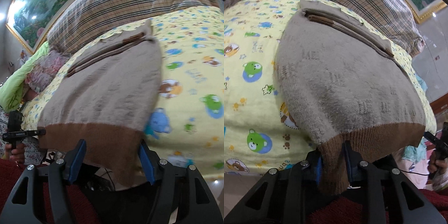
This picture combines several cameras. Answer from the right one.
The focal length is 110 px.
> When you look at this photo, can you tell me which of the two, pixel x=287, y=105 or the brown ribbed hem located at x=379, y=138, is positioned farther away from the camera that took it?
brown ribbed hem located at x=379, y=138
> How far does the beige knitted sweater located at x=344, y=83 lie from the point of view of this shot, in millimetres? Just the number.
134
> Please determine how far apart the brown ribbed hem located at x=379, y=138 and the beige knitted sweater located at x=344, y=83 are. [millimetres] Just the number.
96
> So how far away from us is pixel x=329, y=25 in this picture, in millimetres? Just the number.
220
> how much further is pixel x=424, y=100 than pixel x=294, y=88 from the cam
[millimetres] Just the number.
292
